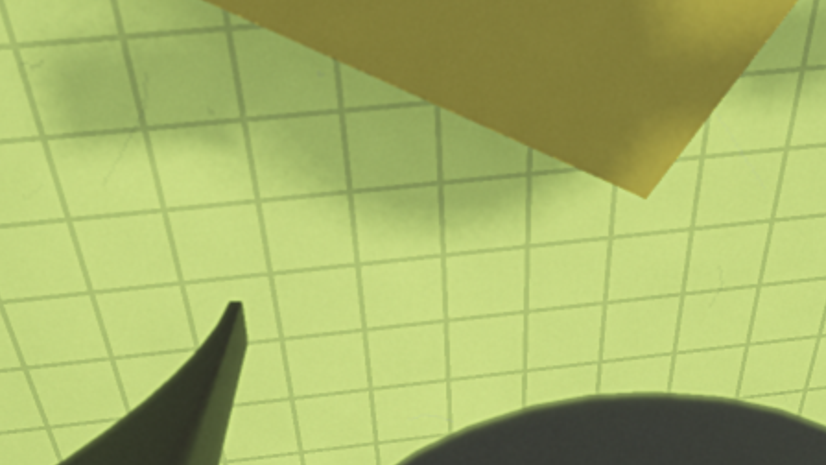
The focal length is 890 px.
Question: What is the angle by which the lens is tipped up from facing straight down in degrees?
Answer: 36 deg

